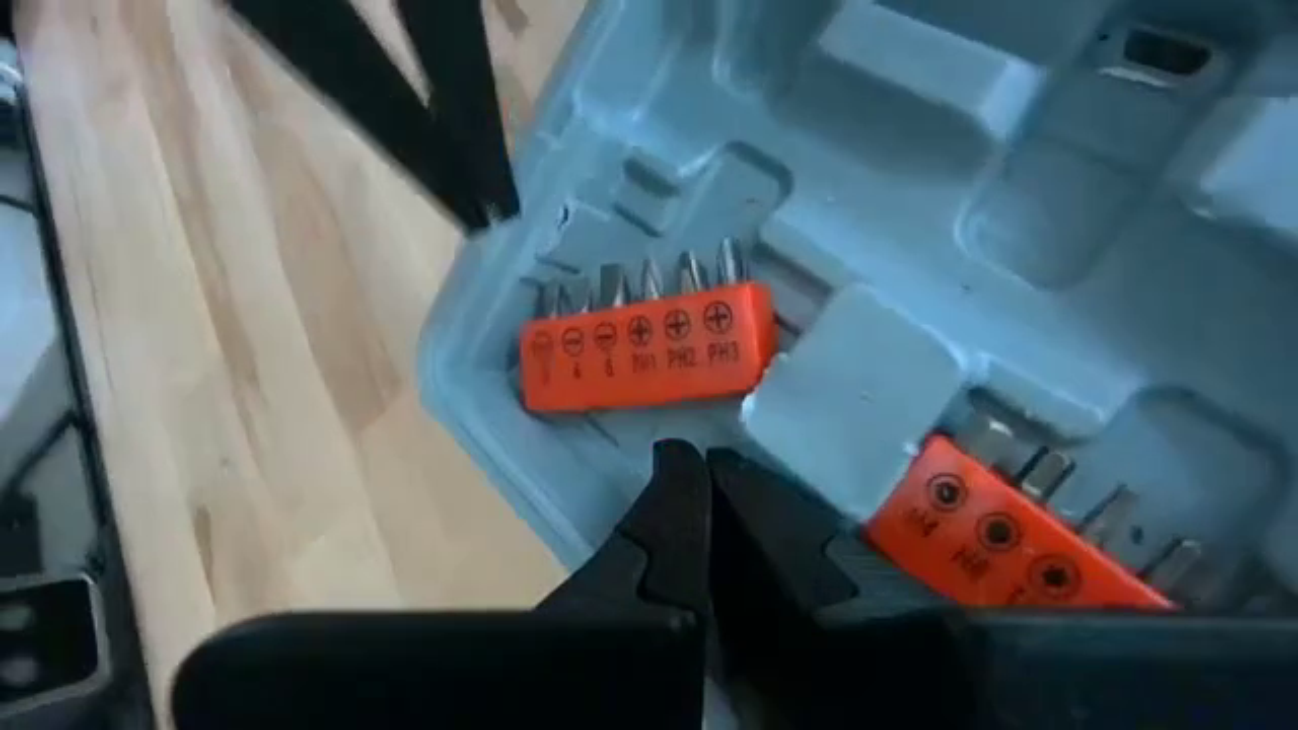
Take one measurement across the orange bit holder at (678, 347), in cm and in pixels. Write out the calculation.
True span ≈ 1.7 cm
Edges: (639, 304), (657, 403)
Span in the image = √((657 − 639)² + (403 − 304)²) = 101 px
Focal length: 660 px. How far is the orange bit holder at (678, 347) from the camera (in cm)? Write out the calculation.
Distance from the camera = focal length × true span ÷ span in the image = 660 × 1.7 ÷ 101 = 11.1 cm
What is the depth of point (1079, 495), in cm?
8.2
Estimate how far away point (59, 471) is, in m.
0.273
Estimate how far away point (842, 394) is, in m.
0.092
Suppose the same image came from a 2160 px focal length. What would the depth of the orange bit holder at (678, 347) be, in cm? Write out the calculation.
Distance from the camera = focal length × true span ÷ span in the image = 2160 × 1.7 ÷ 101 = 36.4 cm
